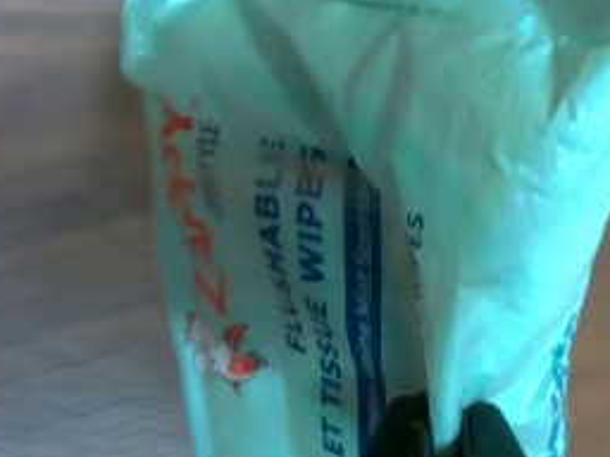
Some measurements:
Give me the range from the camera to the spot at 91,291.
Maybe 18.5 centimeters.
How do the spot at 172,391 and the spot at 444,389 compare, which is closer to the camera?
Pretty sure it's the spot at 444,389.
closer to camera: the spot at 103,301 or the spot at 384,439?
That's the spot at 384,439.
